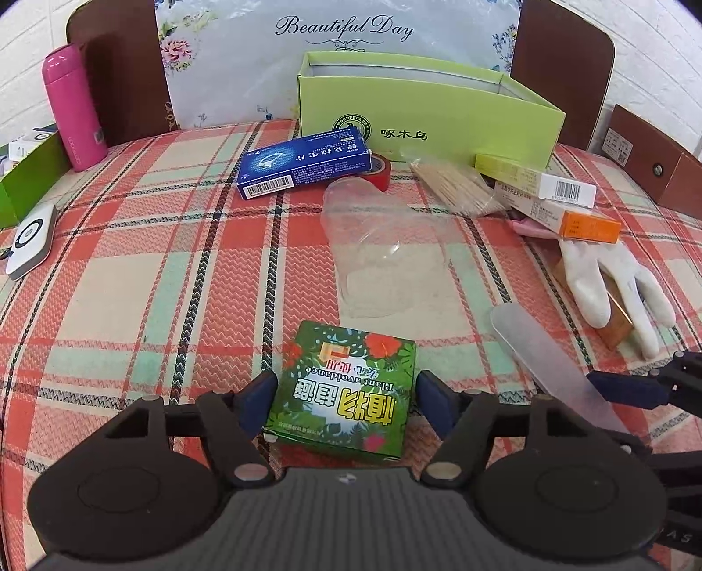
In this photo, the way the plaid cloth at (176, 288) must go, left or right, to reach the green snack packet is right.
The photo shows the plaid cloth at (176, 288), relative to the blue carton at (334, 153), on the left.
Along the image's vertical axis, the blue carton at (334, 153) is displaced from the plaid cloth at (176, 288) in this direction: up.
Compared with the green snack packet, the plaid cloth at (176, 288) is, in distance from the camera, farther.
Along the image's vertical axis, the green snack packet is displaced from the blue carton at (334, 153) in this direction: down.
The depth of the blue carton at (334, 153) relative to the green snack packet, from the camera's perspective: farther.
